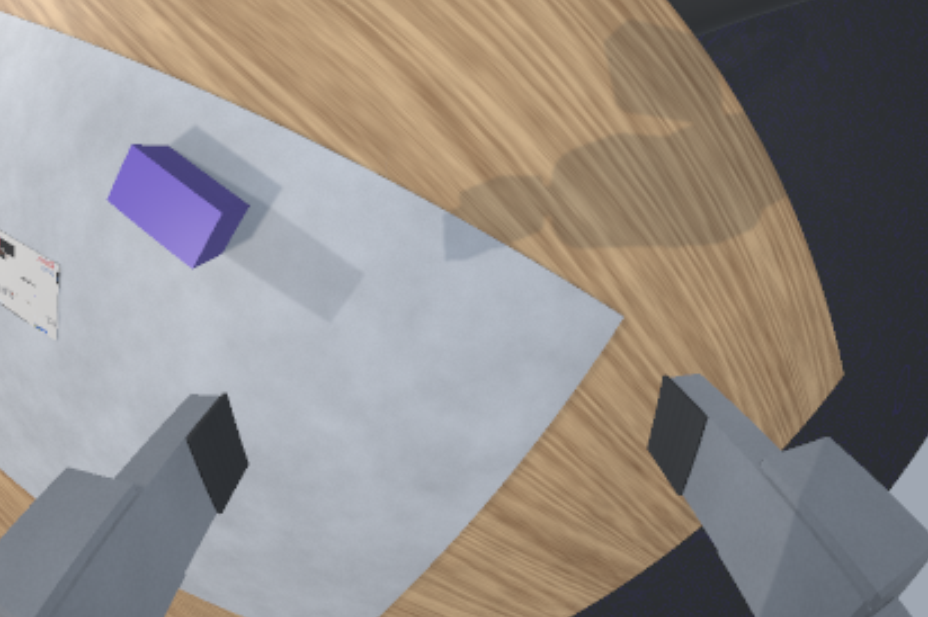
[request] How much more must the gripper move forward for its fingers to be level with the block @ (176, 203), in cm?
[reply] 7.9 cm
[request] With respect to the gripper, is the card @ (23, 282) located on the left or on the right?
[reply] Left
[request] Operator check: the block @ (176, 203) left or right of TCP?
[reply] Left
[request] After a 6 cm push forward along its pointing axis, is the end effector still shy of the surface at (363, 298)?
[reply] Yep
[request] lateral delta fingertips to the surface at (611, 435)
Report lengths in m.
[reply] Right 0.108 m
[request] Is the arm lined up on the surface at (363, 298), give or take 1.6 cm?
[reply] Nope
